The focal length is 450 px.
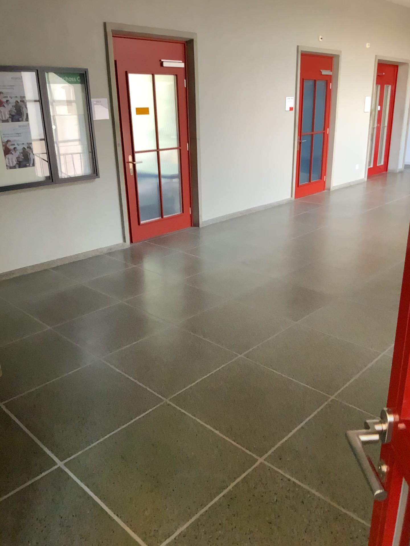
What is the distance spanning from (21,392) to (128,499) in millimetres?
1106

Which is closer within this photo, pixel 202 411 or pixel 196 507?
pixel 196 507

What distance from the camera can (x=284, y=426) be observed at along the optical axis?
7.83 ft

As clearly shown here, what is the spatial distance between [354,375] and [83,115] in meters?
3.77

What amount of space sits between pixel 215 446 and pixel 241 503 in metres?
0.36

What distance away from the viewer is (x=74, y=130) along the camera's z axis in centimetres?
480

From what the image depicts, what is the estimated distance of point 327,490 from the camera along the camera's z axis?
6.52 feet

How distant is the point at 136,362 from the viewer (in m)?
3.02

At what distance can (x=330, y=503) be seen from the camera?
1.92m

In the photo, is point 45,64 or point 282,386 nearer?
point 282,386

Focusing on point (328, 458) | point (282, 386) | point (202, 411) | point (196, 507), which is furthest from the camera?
point (282, 386)

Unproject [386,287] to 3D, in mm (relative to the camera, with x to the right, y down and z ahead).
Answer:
(1658, 191, 4133)

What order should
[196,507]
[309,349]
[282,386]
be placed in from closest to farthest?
1. [196,507]
2. [282,386]
3. [309,349]

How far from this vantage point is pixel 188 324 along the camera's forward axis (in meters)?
3.55

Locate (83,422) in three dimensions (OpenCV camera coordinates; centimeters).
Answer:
(-65, 84, 245)

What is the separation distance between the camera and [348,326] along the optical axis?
344 centimetres

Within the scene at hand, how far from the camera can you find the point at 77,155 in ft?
16.0

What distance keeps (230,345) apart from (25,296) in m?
2.04

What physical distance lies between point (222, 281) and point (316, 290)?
88cm

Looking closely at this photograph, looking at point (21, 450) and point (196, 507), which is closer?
point (196, 507)

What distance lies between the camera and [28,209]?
4672 millimetres

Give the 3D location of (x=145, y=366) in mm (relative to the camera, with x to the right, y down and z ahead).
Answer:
(-385, 653, 2969)

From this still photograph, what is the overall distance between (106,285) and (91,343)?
112cm
